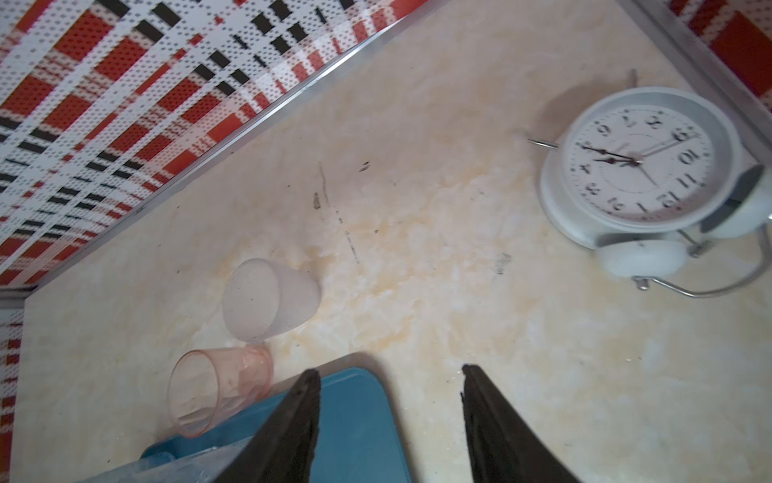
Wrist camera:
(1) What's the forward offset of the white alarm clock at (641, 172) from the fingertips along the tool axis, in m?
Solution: 0.14
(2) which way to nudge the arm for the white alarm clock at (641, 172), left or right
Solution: right
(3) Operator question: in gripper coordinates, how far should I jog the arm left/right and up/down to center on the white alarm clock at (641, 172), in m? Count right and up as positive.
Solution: (0.18, 0.04)
